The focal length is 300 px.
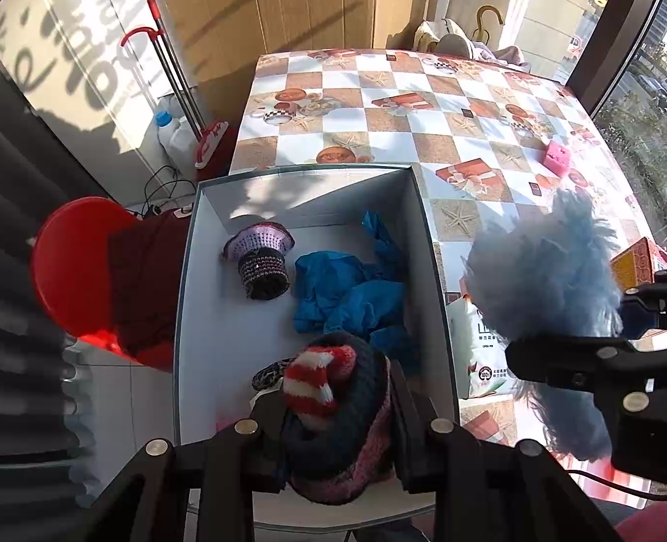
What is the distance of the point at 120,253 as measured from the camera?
0.576m

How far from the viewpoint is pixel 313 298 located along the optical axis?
0.957ft

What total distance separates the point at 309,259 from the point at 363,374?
0.719ft

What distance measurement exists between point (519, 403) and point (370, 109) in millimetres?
460

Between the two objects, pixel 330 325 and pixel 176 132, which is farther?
pixel 176 132

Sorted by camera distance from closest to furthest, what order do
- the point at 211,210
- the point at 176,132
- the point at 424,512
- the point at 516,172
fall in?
the point at 424,512 < the point at 211,210 < the point at 516,172 < the point at 176,132

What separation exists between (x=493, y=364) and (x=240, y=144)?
0.426 metres

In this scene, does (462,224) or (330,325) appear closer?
(330,325)

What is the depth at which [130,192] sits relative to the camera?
3.283 ft

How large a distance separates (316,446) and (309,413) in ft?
0.035

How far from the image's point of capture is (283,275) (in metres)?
0.283

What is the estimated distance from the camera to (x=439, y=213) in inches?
13.97

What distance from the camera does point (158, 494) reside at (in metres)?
0.047

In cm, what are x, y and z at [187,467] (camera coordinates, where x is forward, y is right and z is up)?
(6.2, -4.1, -5.2)

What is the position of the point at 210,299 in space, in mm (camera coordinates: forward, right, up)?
(276, -120, -26)

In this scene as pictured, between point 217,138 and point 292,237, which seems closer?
point 292,237

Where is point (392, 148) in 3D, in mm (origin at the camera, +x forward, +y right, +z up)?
(398, 82, 175)

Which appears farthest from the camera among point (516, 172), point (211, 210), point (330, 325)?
point (516, 172)

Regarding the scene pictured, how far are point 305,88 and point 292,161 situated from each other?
18.5cm

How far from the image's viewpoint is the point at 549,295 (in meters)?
0.080

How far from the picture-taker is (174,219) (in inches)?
25.11

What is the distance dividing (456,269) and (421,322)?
10.4cm

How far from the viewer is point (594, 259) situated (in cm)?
7.9
